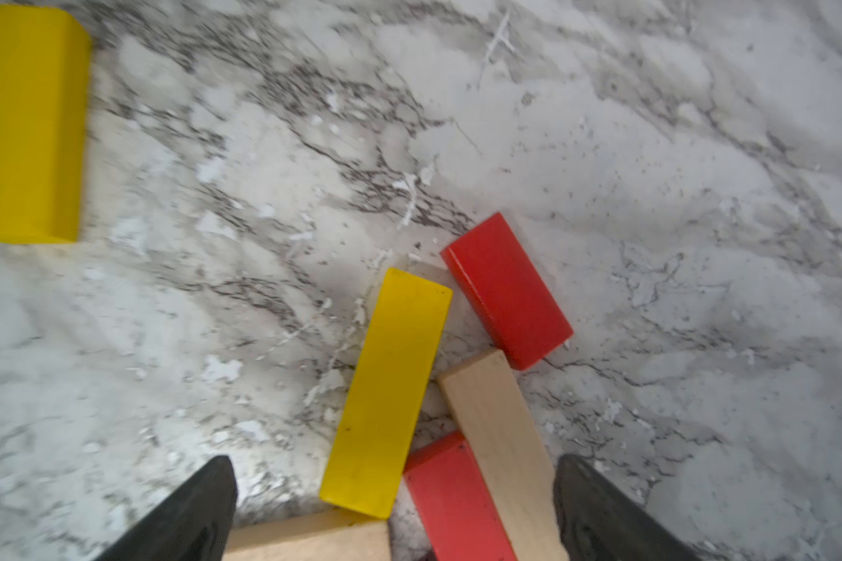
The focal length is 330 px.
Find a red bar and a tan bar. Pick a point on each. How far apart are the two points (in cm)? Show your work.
Red bar: at (460, 513), depth ≈ 13.5 cm
Tan bar: at (498, 446), depth ≈ 13.8 cm
Difference in the image plane ≈ 2.9 cm
Depth difference = 13.8 - 13.5 = 0.3 cm
Distance = sqrt(difference in the image plane^2 + depth difference^2) = sqrt(2.9^2 + 0.3^2) = 2.9 cm
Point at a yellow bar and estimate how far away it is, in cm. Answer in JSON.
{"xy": [385, 391], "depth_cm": 13.6}
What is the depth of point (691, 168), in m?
0.176
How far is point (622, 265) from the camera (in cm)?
16.6
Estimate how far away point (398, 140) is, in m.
0.161
